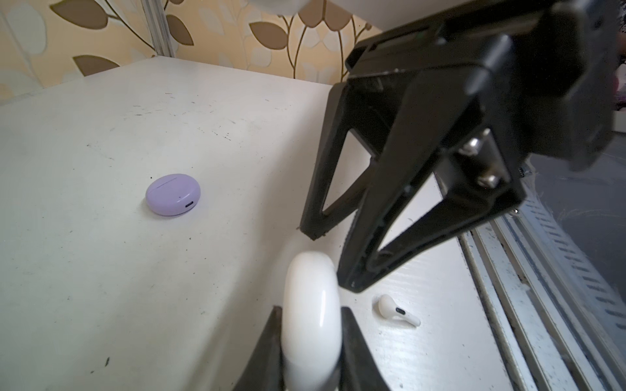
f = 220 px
### Would you say the closed lavender case @ column 173, row 195 or the closed white charging case @ column 311, row 331 is farther from the camera? Tell me briefly.
The more distant is the closed lavender case.

### How much distance separates the camera from pixel column 124, row 172? Tell me briefly.
Estimated at 10.4 inches.

### If I'm looking through this camera, how far away is pixel column 63, row 283? Tell me briefly.
That's 6.6 inches.

### Of the two, pixel column 140, row 95 and pixel column 276, row 83, which is closest to the camera? Tell me briefly.
I'd say pixel column 140, row 95.

### From the camera's point of view, which is nearer: pixel column 94, row 15 or pixel column 217, row 58? Tell me briefly.
The nearer one is pixel column 94, row 15.

